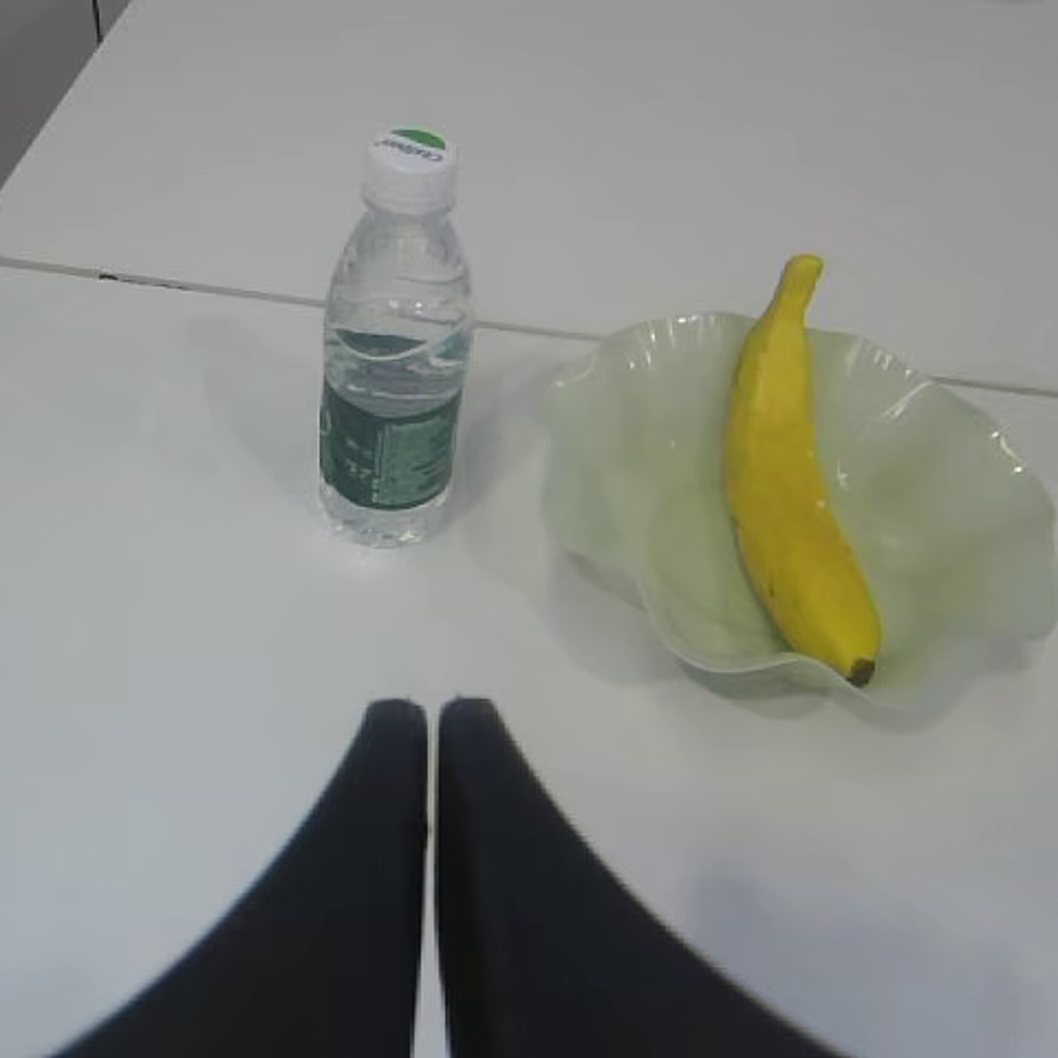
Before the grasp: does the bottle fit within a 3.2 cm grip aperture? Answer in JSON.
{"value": false}
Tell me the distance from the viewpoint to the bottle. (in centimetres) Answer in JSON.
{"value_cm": 39.2}
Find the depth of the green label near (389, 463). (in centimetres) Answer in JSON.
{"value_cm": 42.7}
